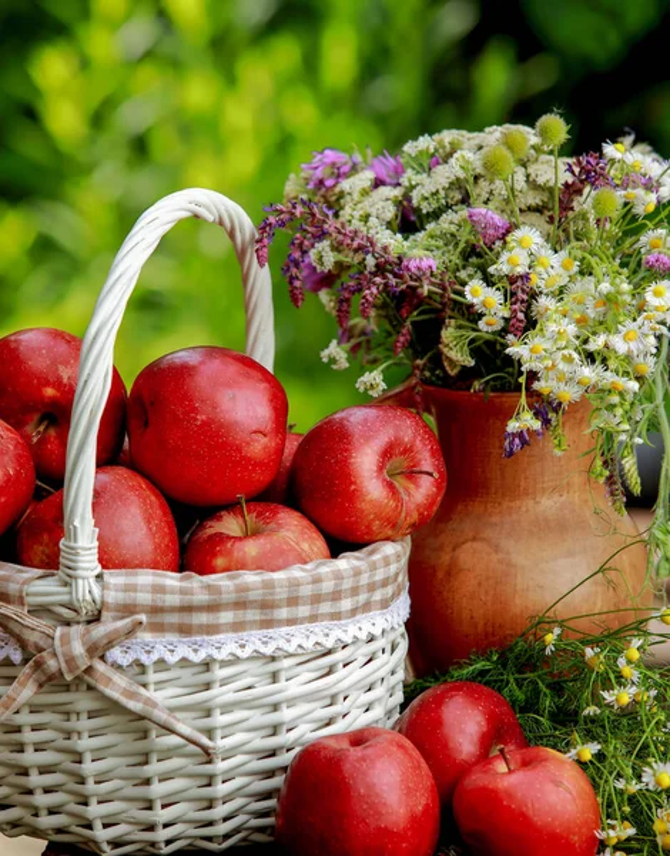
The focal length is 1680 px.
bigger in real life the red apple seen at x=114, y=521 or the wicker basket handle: The wicker basket handle.
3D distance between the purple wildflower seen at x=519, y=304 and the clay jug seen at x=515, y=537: 15.8 centimetres.
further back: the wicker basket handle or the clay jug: The clay jug.
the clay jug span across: 14.8 centimetres.
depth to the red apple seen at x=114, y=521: 84.5 centimetres.
